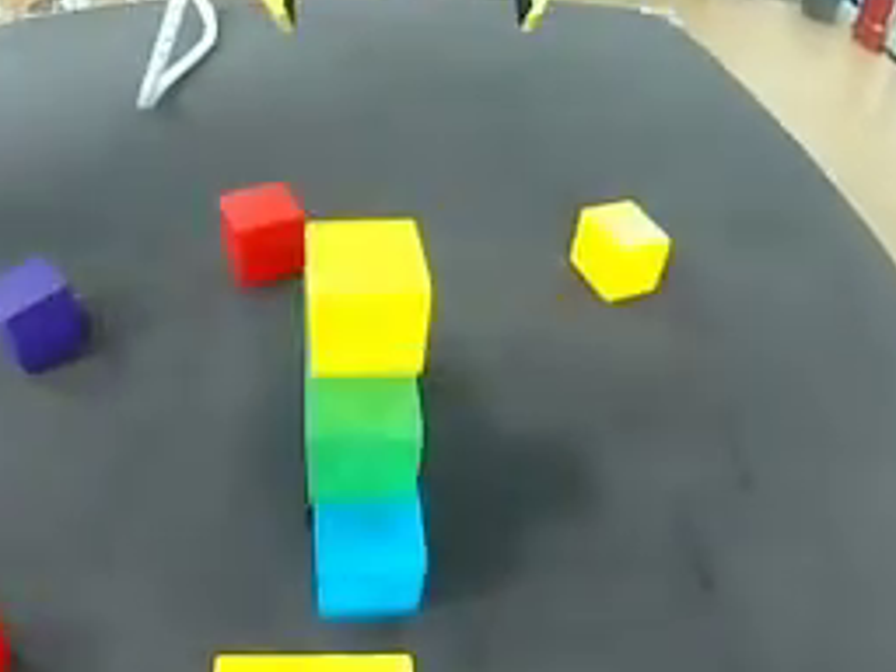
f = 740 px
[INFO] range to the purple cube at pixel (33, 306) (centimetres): 26.7
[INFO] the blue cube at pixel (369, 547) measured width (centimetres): 2.9
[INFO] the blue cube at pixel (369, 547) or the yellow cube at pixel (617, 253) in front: blue cube
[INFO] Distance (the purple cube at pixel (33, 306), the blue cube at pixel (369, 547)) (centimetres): 16.4
